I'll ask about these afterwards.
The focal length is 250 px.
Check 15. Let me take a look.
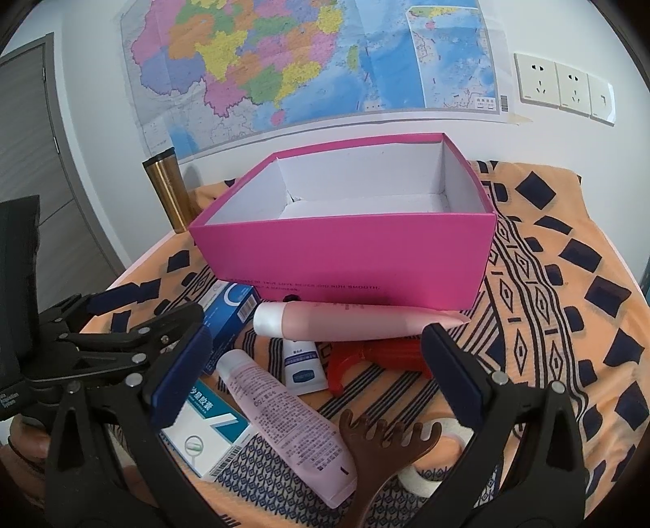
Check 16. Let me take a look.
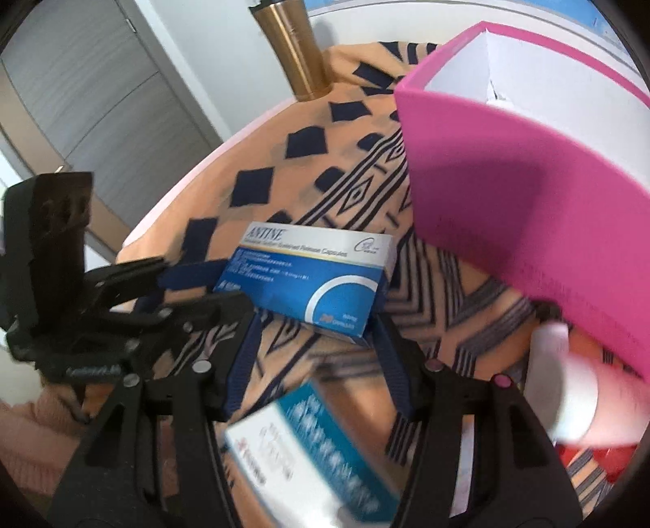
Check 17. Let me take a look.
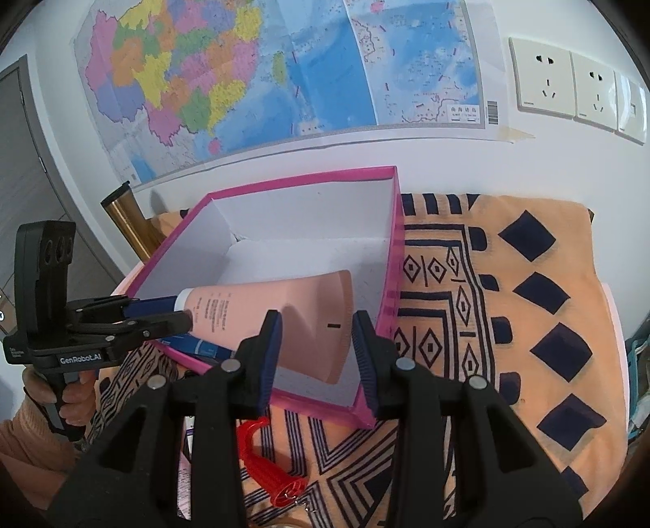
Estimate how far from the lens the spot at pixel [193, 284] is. 13.8 inches.
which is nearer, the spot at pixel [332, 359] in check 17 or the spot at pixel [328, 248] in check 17 The spot at pixel [332, 359] in check 17.
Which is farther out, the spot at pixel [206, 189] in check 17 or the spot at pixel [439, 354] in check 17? The spot at pixel [206, 189] in check 17.
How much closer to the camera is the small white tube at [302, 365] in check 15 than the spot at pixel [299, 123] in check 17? 4.3 inches.
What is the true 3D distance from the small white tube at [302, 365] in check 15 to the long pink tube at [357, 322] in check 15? 2.4 inches.
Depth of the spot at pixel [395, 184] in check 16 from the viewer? 7.5 inches.
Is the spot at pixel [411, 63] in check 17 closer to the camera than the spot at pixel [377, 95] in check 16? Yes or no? Yes.
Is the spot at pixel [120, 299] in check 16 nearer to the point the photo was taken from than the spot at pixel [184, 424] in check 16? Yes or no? No.
